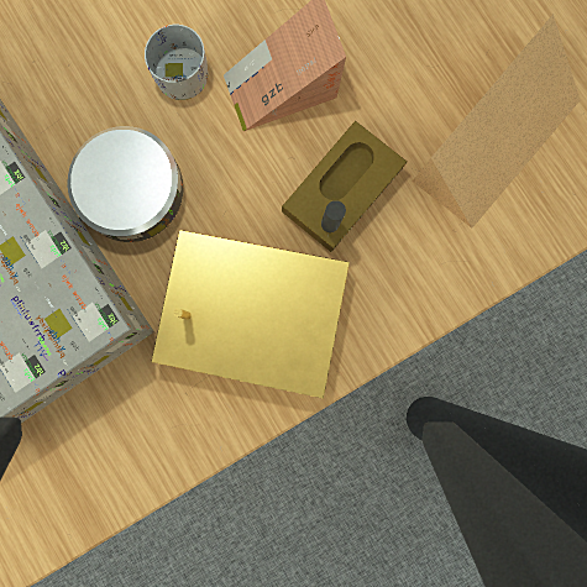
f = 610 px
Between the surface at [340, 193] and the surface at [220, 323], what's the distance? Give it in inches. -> 5.3 inches
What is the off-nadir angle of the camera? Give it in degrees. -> 5 deg
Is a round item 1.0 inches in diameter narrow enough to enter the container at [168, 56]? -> yes
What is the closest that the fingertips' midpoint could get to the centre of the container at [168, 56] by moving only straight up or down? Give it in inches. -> 9.7 inches
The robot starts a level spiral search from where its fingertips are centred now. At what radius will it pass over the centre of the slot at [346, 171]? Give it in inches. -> 6.4 inches
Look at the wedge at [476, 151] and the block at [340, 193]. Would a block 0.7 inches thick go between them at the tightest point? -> no
